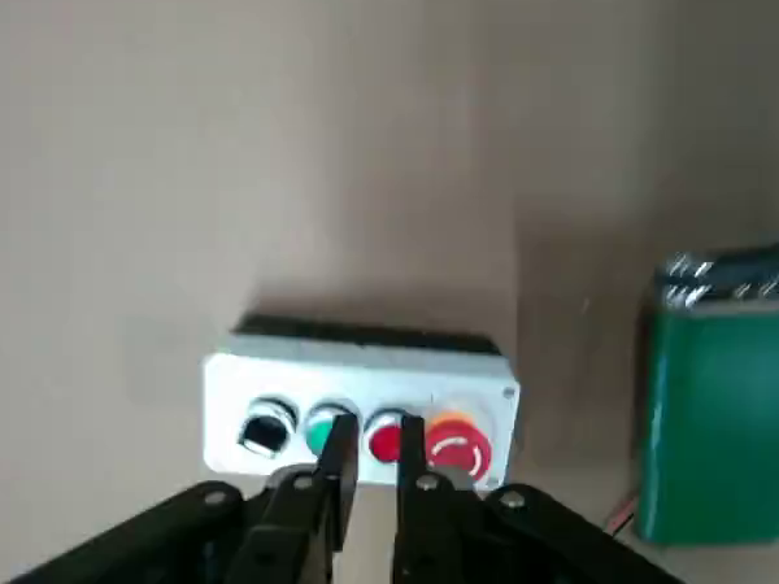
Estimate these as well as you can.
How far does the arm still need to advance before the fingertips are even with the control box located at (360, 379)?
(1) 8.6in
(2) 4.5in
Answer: 2
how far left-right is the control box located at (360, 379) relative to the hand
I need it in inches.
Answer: Left: 0.7in.
